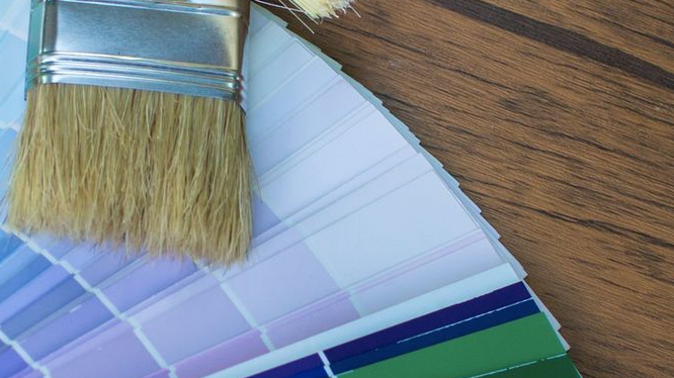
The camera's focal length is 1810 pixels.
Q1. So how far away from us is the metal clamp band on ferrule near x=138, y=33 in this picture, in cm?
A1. It's 44.2 centimetres away.

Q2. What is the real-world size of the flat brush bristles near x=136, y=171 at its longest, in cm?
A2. It comes to about 5.7 centimetres.

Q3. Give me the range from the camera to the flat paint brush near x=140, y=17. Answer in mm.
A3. I'd estimate 443 millimetres.

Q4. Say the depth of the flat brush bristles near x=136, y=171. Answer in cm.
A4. I'd say 43.4 centimetres.

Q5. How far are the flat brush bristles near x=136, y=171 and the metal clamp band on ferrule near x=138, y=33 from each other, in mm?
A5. Around 35 millimetres, point to point.

